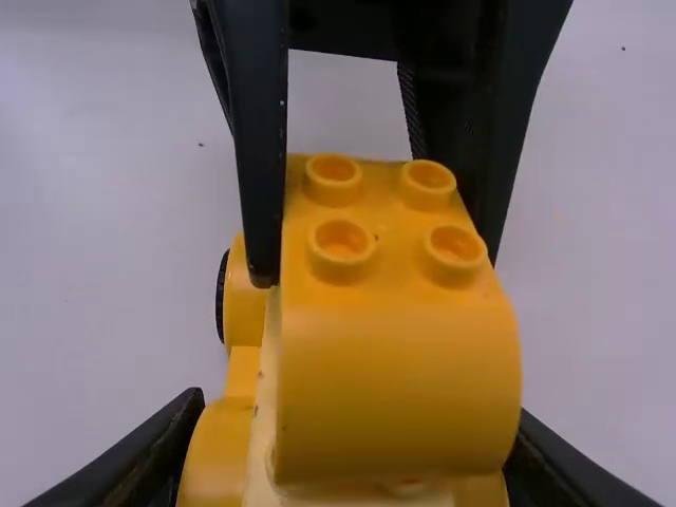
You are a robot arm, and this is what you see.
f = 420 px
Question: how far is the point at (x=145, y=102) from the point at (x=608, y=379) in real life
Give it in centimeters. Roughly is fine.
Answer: 22 centimetres

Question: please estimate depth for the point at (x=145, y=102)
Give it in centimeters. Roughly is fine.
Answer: 19 centimetres

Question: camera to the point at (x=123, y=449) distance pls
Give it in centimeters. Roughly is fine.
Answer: 7 centimetres

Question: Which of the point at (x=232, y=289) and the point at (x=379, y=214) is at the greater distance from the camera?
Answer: the point at (x=232, y=289)

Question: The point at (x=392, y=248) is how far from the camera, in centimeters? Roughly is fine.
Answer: 6 centimetres

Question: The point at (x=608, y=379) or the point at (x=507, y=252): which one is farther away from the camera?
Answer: the point at (x=507, y=252)

